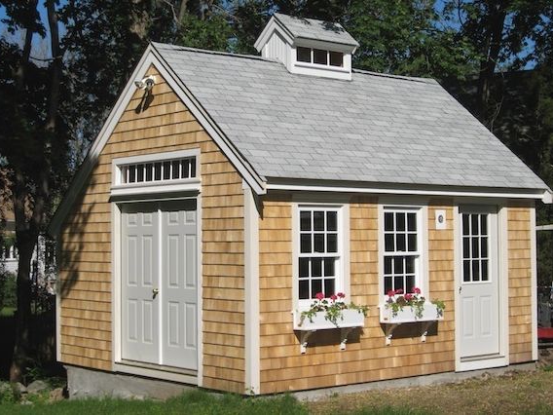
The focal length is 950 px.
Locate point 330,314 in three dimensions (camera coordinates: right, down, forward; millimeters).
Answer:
(689, 1359, 12088)

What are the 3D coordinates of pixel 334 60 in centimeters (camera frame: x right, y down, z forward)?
(96, -242, 1569)

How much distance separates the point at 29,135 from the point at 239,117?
389cm

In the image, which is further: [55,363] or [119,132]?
[55,363]

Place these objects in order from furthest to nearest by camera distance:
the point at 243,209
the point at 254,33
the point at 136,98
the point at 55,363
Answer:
the point at 254,33, the point at 55,363, the point at 136,98, the point at 243,209

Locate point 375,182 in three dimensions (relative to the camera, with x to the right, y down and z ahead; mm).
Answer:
(1335, -335, 12817)

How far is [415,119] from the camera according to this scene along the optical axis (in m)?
15.3

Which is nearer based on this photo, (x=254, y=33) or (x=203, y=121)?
(x=203, y=121)

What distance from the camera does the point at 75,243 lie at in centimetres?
1537

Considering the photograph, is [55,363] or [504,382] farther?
[55,363]

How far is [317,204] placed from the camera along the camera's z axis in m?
12.4

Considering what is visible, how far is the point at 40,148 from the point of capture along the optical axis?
15.7 metres

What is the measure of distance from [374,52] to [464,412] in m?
14.6

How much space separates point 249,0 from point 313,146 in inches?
522

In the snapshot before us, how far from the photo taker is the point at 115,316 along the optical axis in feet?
47.0

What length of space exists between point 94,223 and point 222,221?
3444 millimetres

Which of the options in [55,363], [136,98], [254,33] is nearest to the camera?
[136,98]

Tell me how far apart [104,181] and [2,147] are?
207cm

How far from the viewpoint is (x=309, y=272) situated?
12345mm

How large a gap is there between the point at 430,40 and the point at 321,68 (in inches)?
370

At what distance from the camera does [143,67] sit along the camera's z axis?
13955mm

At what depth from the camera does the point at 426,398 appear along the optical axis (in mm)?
12272

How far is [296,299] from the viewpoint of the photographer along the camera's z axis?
12.1m
